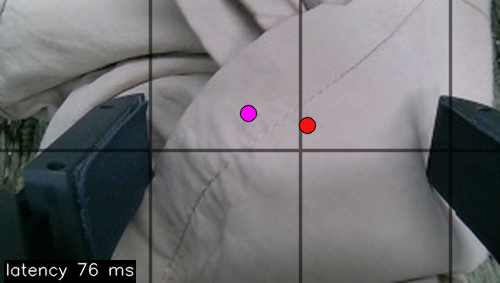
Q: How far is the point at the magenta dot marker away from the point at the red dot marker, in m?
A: Roughly 0.015 meters
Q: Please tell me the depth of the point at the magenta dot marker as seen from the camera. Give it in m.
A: Roughly 0.098 meters
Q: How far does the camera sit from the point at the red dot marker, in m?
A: Roughly 0.098 meters
